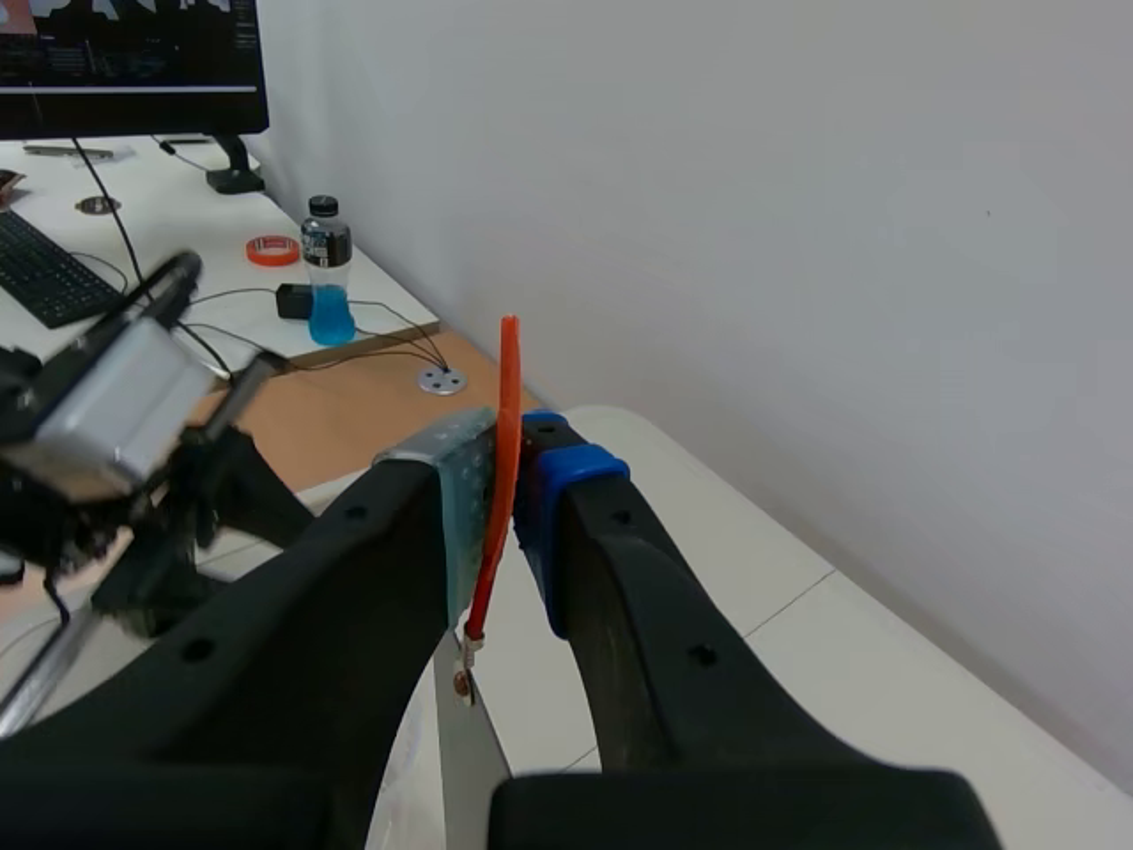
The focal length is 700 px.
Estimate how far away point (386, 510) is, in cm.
8.9
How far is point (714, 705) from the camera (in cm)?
6.0
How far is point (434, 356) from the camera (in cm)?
109.8
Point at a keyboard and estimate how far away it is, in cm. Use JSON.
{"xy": [45, 278], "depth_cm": 106.3}
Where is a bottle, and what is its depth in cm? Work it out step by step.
Position in the image: (328, 248)
Edge pixels: (324, 195), (330, 344)
Size in pixels = √((330 − 324)² + (344 − 195)²) = 149 px
Actual size ≈ 22.4 cm
Depth = focal length × actual size ÷ size in pixels = 700 × 22.4 ÷ 149 = 105.2 cm
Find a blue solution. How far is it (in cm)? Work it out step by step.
Position in the image: (331, 323)
Edge pixels: (331, 285), (331, 344)
Size in pixels = 344 − 285 = 59 px
Actual size ≈ 8.9 cm
Depth = focal length × actual size ÷ size in pixels = 700 × 8.9 ÷ 59 = 105.6 cm
